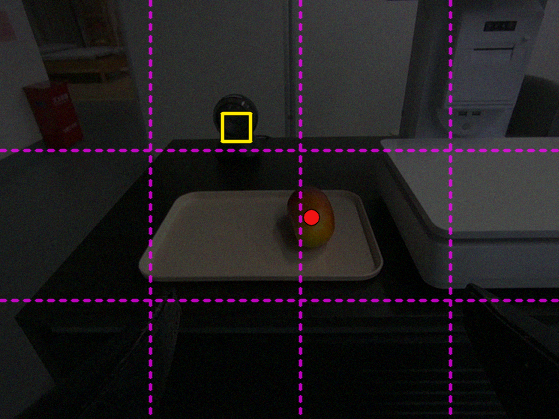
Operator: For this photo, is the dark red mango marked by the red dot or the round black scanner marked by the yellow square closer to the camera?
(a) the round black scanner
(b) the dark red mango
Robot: (b) the dark red mango
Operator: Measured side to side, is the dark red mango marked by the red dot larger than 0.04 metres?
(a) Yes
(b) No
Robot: (a) Yes
